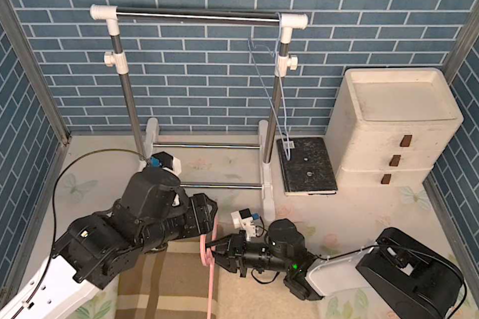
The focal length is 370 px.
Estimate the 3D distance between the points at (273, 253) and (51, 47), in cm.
81.2
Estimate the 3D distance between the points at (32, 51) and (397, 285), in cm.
105.2
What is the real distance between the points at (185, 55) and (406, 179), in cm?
73.2
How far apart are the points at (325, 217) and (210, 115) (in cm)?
49.0
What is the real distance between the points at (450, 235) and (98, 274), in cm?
98.7
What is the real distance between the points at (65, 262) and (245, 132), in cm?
89.6
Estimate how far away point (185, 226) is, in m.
0.599
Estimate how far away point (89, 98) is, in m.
1.166
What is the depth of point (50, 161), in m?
1.205
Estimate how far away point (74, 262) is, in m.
0.439
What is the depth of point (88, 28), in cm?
97.8
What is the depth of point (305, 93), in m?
1.140
